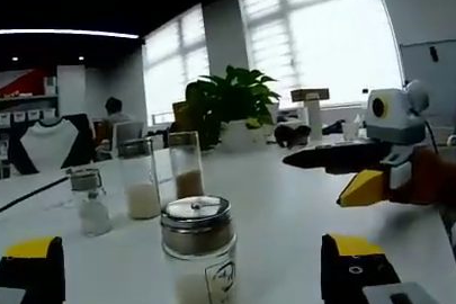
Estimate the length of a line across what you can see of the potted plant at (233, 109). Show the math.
Physical size ≈ 37.7 cm
Edge pixels: (185, 103), (269, 114)
Size in pixels = √((269 − 185)² + (114 − 103)²) = 85 px
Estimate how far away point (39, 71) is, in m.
4.241
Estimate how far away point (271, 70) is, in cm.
251.5
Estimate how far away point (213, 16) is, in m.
2.942
